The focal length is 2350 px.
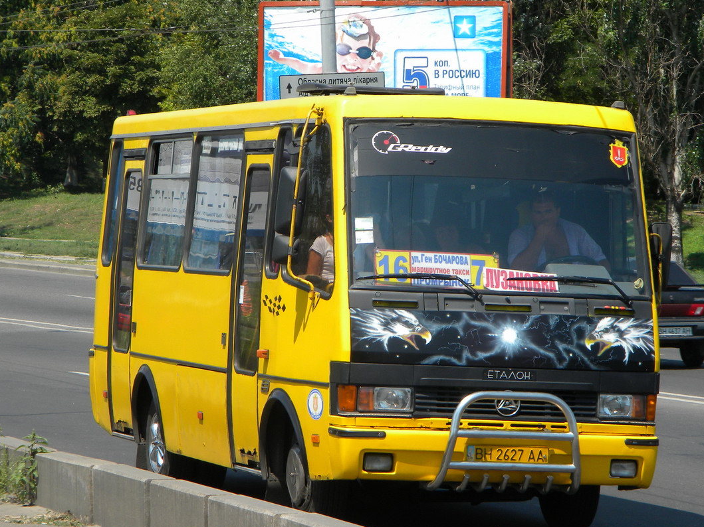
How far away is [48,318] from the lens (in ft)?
145

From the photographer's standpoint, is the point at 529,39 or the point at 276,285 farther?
the point at 529,39

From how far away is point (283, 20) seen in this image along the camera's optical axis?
5697 centimetres

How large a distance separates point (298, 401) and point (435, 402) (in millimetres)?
931

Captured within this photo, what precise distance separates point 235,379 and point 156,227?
3.08m

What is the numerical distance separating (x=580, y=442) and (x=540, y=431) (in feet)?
0.98

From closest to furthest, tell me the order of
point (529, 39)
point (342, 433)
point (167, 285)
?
point (342, 433), point (167, 285), point (529, 39)

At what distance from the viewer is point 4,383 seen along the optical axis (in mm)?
28807

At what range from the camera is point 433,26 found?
56831 mm

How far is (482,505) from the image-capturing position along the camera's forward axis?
16.6 meters

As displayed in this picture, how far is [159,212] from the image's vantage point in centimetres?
1753

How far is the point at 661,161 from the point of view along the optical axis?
67357 millimetres

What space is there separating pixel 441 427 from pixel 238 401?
2.49m

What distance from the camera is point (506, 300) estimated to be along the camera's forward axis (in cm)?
1278

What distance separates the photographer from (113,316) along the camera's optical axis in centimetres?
1869

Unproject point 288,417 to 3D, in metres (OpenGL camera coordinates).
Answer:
(-0.37, -0.90, -13.65)

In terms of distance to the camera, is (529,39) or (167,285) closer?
(167,285)

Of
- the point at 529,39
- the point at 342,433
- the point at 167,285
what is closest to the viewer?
the point at 342,433

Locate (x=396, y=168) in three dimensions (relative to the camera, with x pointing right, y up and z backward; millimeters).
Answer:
(249, 529, -13104)

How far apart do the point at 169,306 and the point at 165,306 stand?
0.11 meters

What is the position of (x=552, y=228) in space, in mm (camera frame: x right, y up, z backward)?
(1141, 198, -13349)

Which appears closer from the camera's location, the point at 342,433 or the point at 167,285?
the point at 342,433

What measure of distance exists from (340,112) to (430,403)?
181 centimetres
